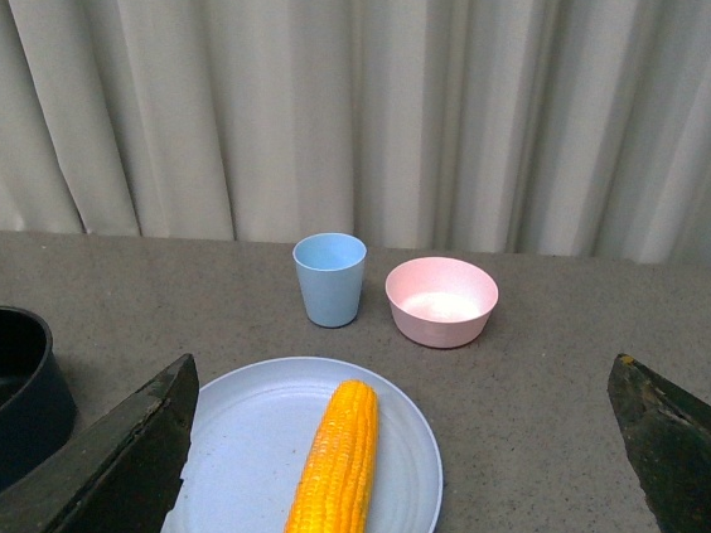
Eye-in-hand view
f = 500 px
Counting only the direction the gripper points, the yellow-orange corn cob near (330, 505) is ahead of the jaw tips by 4.6 inches.
The left/right gap between the gripper fingers and the yellow-orange corn cob measures 0.9 inches left.
Relative to where the jaws point in the wrist view, the yellow-orange corn cob is 8.8 inches down.
